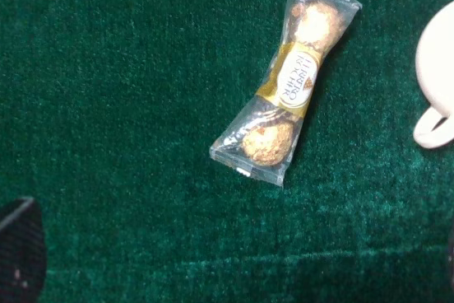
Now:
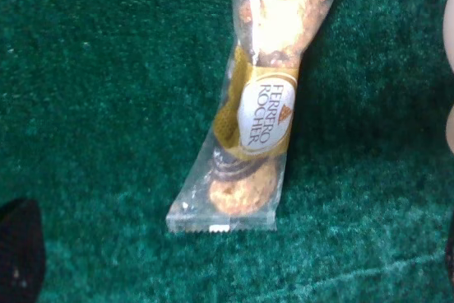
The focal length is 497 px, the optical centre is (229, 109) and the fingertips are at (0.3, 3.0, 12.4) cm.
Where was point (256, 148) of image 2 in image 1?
[286, 101]
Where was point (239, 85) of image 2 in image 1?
[283, 55]
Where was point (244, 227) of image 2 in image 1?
[260, 179]
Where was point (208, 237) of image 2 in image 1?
[227, 193]
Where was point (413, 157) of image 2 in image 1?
[389, 159]
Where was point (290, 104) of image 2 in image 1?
[312, 80]
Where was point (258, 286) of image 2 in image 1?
[257, 248]
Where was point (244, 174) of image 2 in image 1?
[274, 122]
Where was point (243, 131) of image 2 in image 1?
[280, 84]
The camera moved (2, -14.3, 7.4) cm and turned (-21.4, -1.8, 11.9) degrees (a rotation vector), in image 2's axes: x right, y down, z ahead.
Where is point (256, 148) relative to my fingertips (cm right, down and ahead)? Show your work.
In image 1: (286, 101)
Lens distortion: small
With the camera's turn undone = (286, 101) rotated by (21.4, 1.8, -11.9) degrees = (284, -109)
Parallax in y = -109 - 148 = -257 px
Pixels from centre = -109 - 109 = -218 px
Depth = (focal length × move down - pixels from centre × move ahead) / parallax = (497 × (-14.3) - (-218) × 7.4) / (-257) = (-7107.1 - (-1613.2)) / (-257) = -5493.9 / (-257) = 21.4 cm
Right of the camera = (x - centre x) × depth / focal length = (256 - 229) × 21.4 / 497 = 1.2 cm
Down from the camera = (y - centre y) × depth / focal length = (148 - 109) × 21.4 / 497 = 1.7 cm
From the fingertips = (right, down, depth) - fingertips = (1.2, 1.7, 21.4) - (0.3, 3.0, 12.4) = (0.9, -1.3, 9.0) cm
Between the fingers? no
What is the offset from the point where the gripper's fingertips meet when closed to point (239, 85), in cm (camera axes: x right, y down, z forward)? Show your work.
In image 1: (283, 55)
Lens distortion: small
With the camera's turn undone = (283, 55) rotated by (21.4, 1.8, -11.9) degrees = (272, -164)
Parallax in y = -164 - 85 = -249 px
Pixels from centre = -164 - 109 = -273 px
Depth = (focal length × move down - pixels from centre × move ahead) / parallax = (497 × (-14.3) - (-273) × 7.4) / (-249) = (-7107.1 - (-2020.2)) / (-249) = -5086.9 / (-249) = 20.4 cm
Right of the camera = (x - centre x) × depth / focal length = (239 - 229) × 20.4 / 497 = 0.4 cm
Down from the camera = (y - centre y) × depth / focal length = (85 - 109) × 20.4 / 497 = -1.0 cm
From the fingertips = (right, down, depth) - fingertips = (0.4, -1.0, 20.4) - (0.3, 3.0, 12.4) = (0.1, -4.0, 8.0) cm
Between the fingers? no
